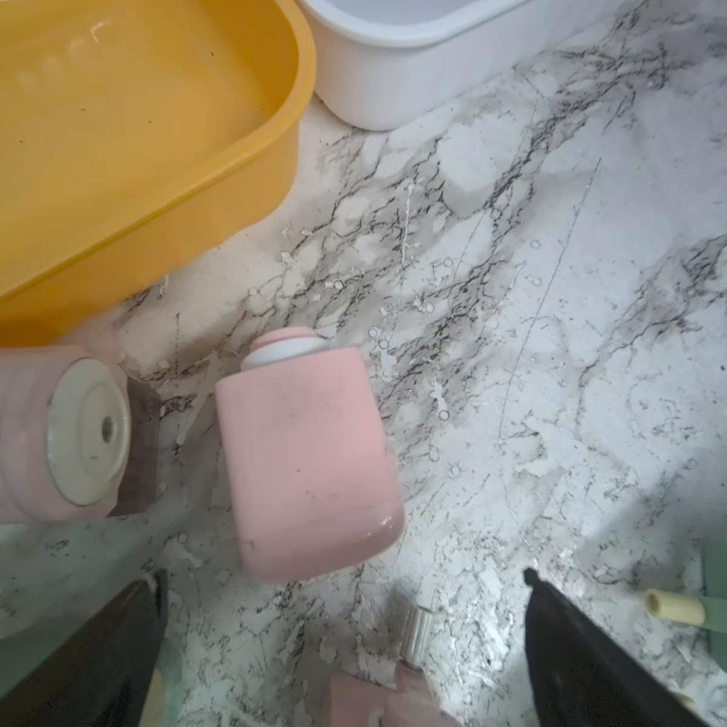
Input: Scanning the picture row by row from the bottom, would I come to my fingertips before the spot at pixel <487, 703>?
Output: No.
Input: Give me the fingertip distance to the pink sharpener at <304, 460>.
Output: 3.8 cm.
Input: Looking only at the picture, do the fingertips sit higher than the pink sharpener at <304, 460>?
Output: No.
